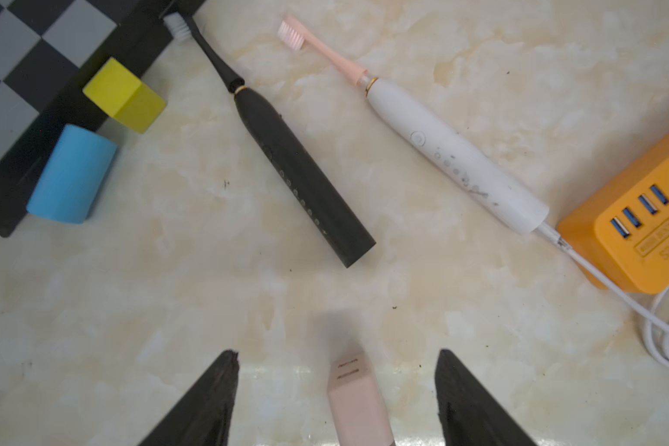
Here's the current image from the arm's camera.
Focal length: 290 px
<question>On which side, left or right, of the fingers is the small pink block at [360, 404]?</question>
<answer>right</answer>
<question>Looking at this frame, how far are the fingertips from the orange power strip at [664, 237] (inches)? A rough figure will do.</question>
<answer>8 in</answer>
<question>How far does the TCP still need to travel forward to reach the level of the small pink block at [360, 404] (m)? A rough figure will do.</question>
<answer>0.03 m</answer>
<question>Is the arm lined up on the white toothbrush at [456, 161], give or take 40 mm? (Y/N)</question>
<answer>N</answer>
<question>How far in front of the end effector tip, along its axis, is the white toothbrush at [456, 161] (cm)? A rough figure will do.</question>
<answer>11 cm</answer>
